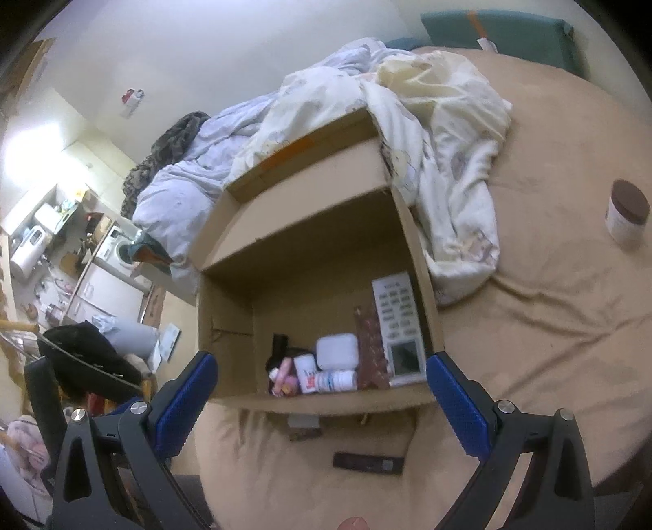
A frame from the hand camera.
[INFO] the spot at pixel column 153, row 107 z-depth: 1.061 metres.
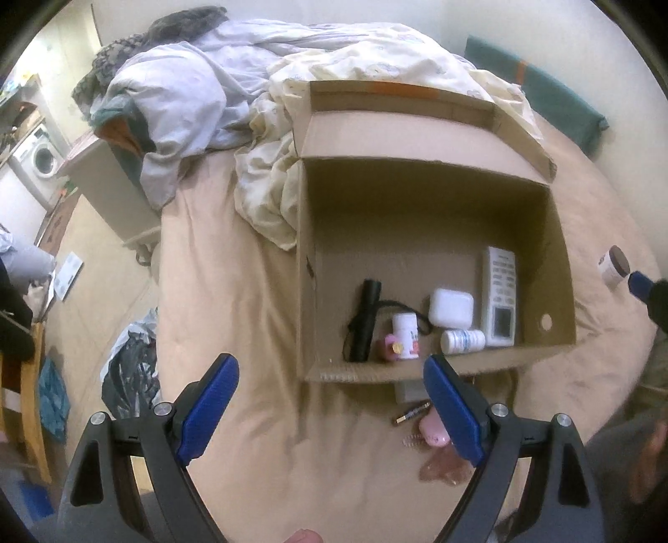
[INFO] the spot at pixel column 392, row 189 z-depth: 0.254 metres.
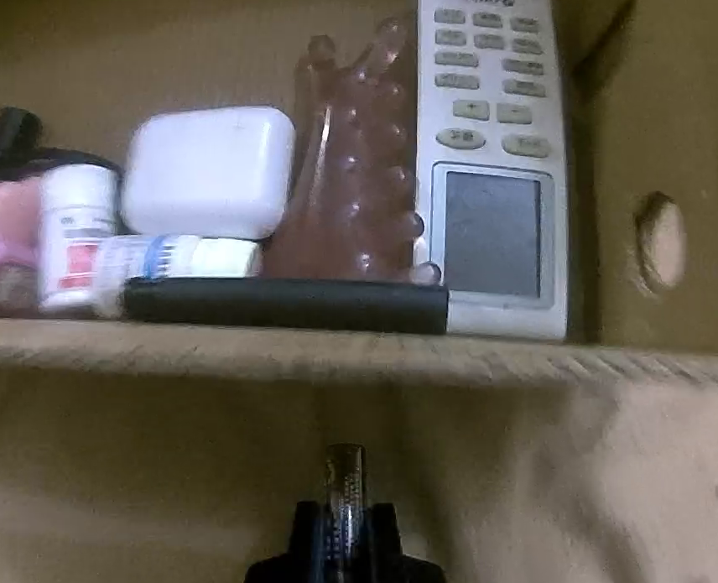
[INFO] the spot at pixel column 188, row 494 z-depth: 0.128 metres.
